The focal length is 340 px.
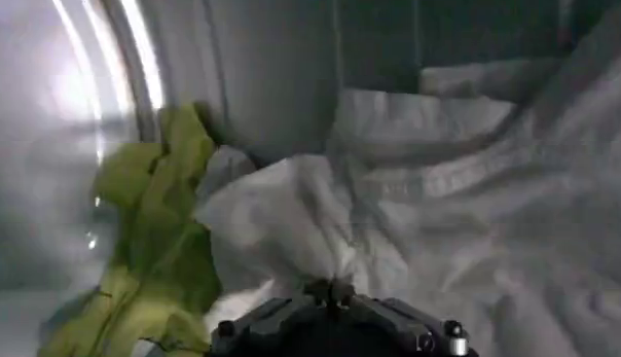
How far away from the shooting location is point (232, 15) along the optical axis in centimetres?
20.9

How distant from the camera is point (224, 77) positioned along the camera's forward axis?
229mm

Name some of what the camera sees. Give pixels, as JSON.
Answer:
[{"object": "clothes", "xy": [411, 199]}]

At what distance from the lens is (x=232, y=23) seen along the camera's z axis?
21.1cm

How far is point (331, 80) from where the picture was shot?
19.9cm

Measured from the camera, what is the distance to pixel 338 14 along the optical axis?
184mm

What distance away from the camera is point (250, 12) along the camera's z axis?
203mm

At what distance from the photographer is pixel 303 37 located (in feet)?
0.65
